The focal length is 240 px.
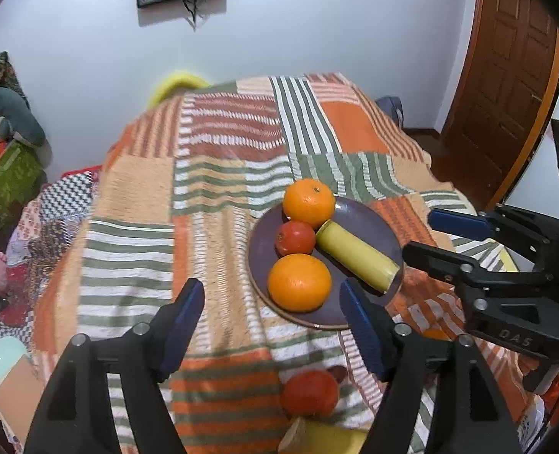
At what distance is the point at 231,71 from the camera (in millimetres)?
976

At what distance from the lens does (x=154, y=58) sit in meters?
0.774

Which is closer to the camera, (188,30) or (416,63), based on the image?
(188,30)

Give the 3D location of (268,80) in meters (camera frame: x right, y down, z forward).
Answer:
(-0.026, -0.354, 0.493)

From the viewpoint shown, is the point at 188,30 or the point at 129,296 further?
the point at 188,30

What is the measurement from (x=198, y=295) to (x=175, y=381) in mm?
155

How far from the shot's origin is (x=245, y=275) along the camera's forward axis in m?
0.247

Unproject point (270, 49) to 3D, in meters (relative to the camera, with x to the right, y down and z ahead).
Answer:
(-0.038, -0.890, 0.940)

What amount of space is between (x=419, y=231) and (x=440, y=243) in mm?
39

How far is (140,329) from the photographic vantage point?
0.070m

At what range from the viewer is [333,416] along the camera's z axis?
0.161 m

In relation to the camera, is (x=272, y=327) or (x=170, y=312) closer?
(x=170, y=312)

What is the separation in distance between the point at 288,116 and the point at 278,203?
219 mm

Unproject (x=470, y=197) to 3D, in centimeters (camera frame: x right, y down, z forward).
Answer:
(144.7, -20.8, 133.1)

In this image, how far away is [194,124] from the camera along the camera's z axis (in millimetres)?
367

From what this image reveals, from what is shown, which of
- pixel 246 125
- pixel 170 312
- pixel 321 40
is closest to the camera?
pixel 170 312

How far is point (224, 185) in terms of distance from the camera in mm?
350

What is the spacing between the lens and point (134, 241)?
0.858ft

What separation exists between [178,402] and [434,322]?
277 millimetres

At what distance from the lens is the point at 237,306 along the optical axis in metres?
0.227

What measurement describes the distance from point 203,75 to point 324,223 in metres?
1.085

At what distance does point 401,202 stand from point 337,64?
1174mm

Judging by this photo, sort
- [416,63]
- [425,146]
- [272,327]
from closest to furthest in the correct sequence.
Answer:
1. [272,327]
2. [416,63]
3. [425,146]
